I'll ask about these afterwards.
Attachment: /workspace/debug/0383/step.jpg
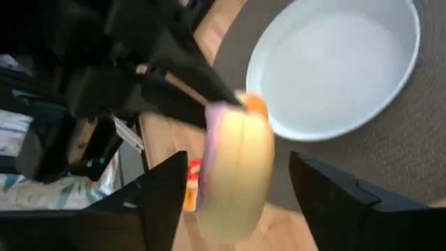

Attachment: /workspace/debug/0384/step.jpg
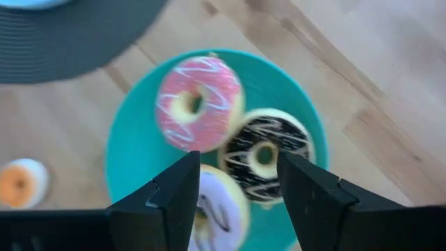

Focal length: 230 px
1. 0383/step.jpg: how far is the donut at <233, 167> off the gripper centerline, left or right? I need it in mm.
Measured sideways from the fingers, the position of the donut at <233, 167> is 6 millimeters to the left.
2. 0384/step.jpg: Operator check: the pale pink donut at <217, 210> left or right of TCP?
With the gripper as reference, the pale pink donut at <217, 210> sits to the left.
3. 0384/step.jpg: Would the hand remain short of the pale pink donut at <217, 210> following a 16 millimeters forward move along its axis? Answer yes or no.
Yes
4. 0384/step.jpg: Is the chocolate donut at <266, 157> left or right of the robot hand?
Horizontally, the chocolate donut at <266, 157> is offset from the gripper to the right.
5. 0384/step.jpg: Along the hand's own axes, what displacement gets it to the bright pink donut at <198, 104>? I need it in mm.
Seen from the gripper's frame, the fingertips reach the bright pink donut at <198, 104> by moving 30 millimeters to the left, 3 millimeters up and 94 millimeters forward.
